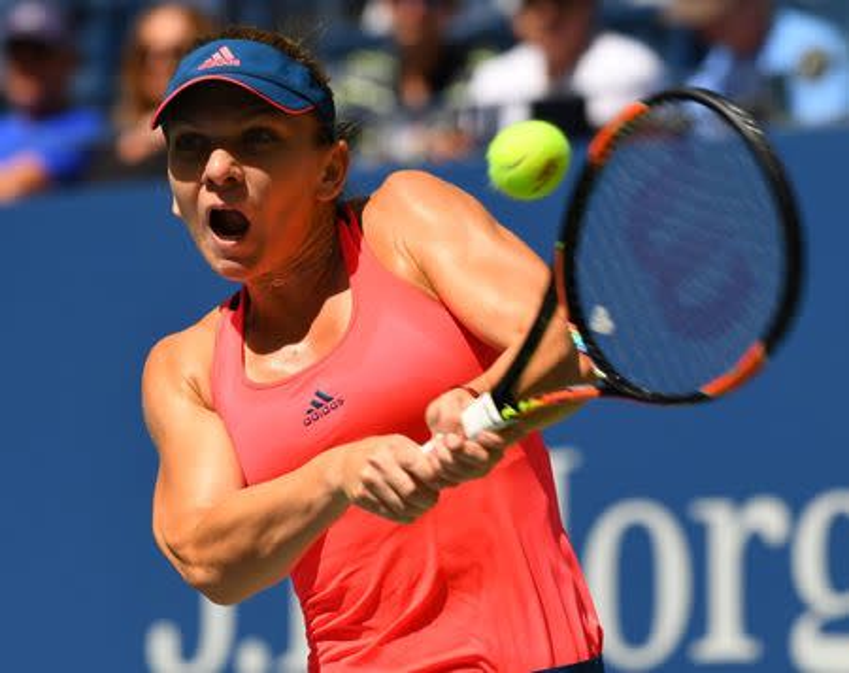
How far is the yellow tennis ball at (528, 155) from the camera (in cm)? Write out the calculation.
Edges: (486, 160), (571, 160)
Real span ≈ 15.5 cm
Span in pixels = 571 - 486 = 85 px
Focal length ≈ 4110 px
Distance from the camera = focal length × real span / span in pixels = 4110 × 15.5 / 85 = 749.5 cm
